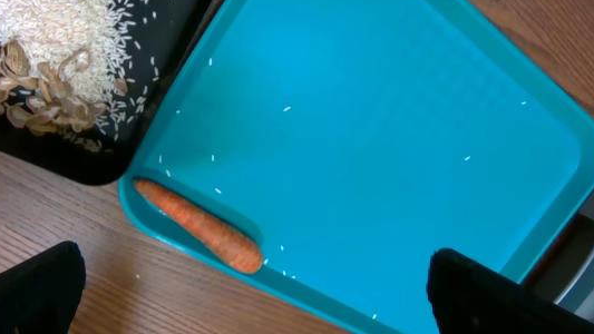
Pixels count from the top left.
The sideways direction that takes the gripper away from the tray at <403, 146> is left.
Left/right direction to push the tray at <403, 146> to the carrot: left.
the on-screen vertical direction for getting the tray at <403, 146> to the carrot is down
